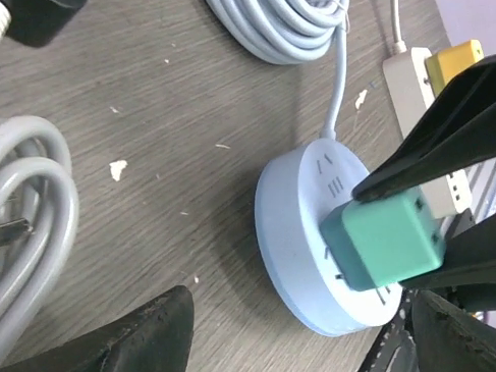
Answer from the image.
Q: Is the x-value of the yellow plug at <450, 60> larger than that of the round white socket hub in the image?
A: Yes
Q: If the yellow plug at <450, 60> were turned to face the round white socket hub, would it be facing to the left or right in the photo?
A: Left
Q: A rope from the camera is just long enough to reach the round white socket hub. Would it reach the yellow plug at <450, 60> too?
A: No
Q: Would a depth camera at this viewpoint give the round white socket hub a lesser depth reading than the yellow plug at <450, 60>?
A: Yes
